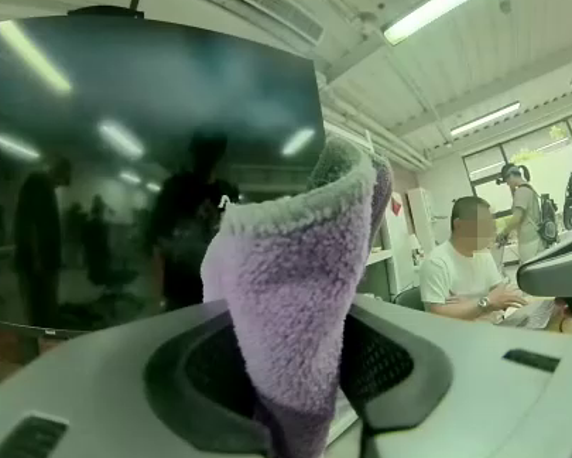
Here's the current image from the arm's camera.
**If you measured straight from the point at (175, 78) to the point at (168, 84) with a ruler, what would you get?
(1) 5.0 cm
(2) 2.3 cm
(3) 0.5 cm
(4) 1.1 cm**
(2) 2.3 cm

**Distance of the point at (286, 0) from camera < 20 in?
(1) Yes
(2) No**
(2) No

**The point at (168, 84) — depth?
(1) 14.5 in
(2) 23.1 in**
(1) 14.5 in

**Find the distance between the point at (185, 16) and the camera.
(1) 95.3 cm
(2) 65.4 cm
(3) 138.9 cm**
(1) 95.3 cm

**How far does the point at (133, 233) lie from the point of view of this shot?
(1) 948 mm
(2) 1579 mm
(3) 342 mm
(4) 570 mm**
(3) 342 mm

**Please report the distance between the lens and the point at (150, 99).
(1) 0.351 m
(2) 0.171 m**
(1) 0.351 m

